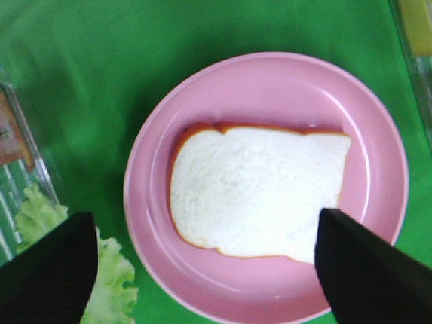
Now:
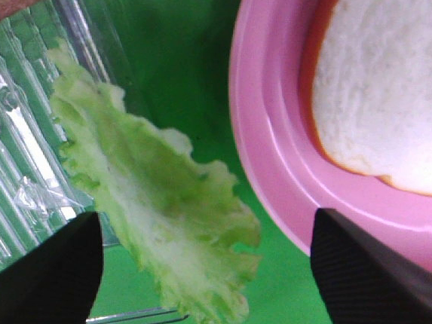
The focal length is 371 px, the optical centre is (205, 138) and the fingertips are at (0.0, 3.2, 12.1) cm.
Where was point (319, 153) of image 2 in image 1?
[179, 237]
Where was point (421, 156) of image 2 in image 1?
[231, 235]
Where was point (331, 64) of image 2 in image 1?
[178, 188]
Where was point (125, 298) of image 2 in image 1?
out of view
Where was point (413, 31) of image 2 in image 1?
[213, 172]
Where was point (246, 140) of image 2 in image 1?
[134, 231]
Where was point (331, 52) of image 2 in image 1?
[177, 182]
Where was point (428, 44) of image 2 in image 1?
[221, 178]
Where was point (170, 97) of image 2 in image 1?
[91, 210]
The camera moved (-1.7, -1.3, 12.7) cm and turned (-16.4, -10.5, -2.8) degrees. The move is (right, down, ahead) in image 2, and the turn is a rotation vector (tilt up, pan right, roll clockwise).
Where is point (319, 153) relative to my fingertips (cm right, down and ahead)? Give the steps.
Same point in image 1: (179, 237)
Lens distortion: small
Corrected for the turn = (179, 237) rotated by (16.4, 10.5, 2.8) degrees = (245, 129)
Disparity in x = 245 - 319 = -74 px
Pixels from centre = 245 - 205 = 40 px
Depth = (focal length · move right - pixels from centre · move ahead) / disparity = (371 · (-1.7) - 40 · 12.7) / (-74) = (-630.7 - 508) / (-74) = -1138.7 / (-74) = 15.4 cm
Right of the camera = (x - centre x) · depth / focal length = (319 - 205) · 15.4 / 371 = 4.7 cm
Down from the camera = (y - centre y) · depth / focal length = (153 - 138) · 15.4 / 371 = 0.6 cm
From the fingertips = (right, down, depth) - fingertips = (4.7, 0.6, 15.4) - (0.0, 3.2, 12.1) = (4.7, -2.6, 3.3) cm
Between the fingers? no
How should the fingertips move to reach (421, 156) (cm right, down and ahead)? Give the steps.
Same point in image 1: (231, 235)
Lens distortion: small
Corrected for the turn = (231, 235) rotated by (16.4, 10.5, 2.8) degrees = (297, 130)
Disparity in x = 297 - 421 = -124 px
Pixels from centre = 297 - 205 = 92 px
Depth = (focal length · move right - pixels from centre · move ahead) / disparity = (371 · (-1.7) - 92 · 12.7) / (-124) = (-630.7 - 1168.4) / (-124) = -1799.1 / (-124) = 14.5 cm
Right of the camera = (x - centre x) · depth / focal length = (421 - 205) · 14.5 / 371 = 8.4 cm
Down from the camera = (y - centre y) · depth / focal length = (156 - 138) · 14.5 / 371 = 0.7 cm
From the fingertips = (right, down, depth) - fingertips = (8.4, 0.7, 14.5) - (0.0, 3.2, 12.1) = (8.4, -2.5, 2.4) cm
Between the fingers? no
